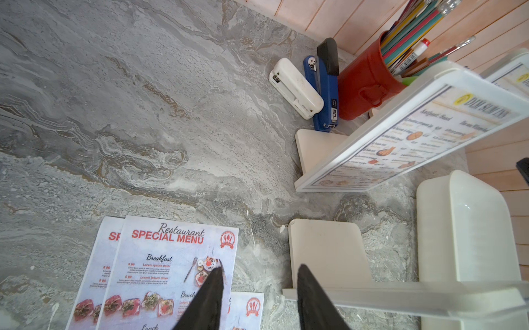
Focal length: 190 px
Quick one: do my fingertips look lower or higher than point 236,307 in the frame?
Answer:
higher
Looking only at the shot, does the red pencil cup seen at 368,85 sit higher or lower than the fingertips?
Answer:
higher
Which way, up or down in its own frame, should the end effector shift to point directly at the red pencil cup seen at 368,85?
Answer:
up
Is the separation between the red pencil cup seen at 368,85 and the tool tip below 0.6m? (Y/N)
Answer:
Y
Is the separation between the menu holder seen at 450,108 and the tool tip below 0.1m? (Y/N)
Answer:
N
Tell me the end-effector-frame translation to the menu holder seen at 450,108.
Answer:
right 0.171m, then up 0.059m, then forward 0.109m
